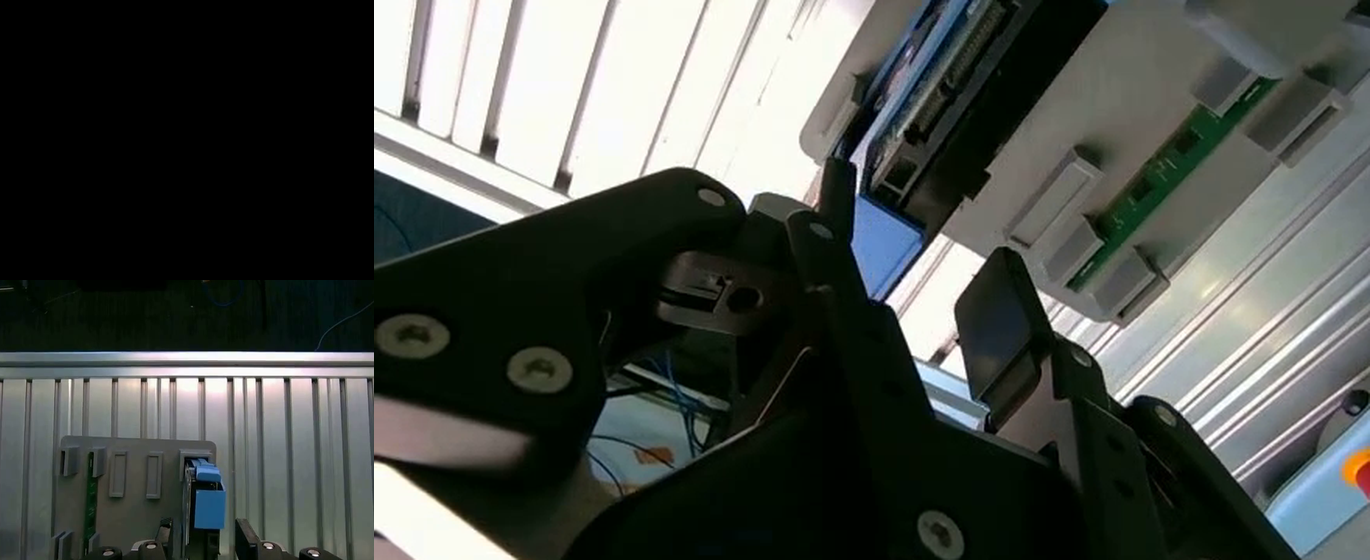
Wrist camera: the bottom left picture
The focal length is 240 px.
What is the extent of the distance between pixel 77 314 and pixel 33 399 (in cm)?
103.3

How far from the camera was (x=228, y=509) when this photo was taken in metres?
0.318

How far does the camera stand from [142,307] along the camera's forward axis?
117.4 centimetres

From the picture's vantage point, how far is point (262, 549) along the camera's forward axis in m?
0.103

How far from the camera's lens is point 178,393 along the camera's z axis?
32.7 centimetres

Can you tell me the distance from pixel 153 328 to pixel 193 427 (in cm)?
97.4

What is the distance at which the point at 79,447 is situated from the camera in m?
0.310

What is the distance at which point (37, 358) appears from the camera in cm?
32.6

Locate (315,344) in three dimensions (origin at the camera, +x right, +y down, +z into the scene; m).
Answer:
(0.640, -0.375, 1.171)

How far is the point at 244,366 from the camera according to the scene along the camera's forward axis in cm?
33.0

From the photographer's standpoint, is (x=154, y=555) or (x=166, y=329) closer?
(x=154, y=555)

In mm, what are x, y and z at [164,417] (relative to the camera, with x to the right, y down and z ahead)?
(-31, -4, 324)

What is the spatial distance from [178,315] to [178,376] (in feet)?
3.140

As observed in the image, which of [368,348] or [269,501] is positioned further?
[368,348]

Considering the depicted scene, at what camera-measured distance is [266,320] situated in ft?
3.857

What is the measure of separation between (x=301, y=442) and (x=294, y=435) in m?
0.015

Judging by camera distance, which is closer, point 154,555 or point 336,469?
point 154,555

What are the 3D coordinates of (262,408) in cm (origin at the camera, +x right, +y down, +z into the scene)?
(10.4, -1.6, 32.8)

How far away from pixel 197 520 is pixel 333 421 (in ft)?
0.872

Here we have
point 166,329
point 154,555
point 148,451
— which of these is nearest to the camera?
point 154,555

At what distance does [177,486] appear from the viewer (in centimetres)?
31.0

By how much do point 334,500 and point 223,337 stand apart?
0.994m

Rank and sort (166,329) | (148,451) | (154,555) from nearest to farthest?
(154,555) < (148,451) < (166,329)
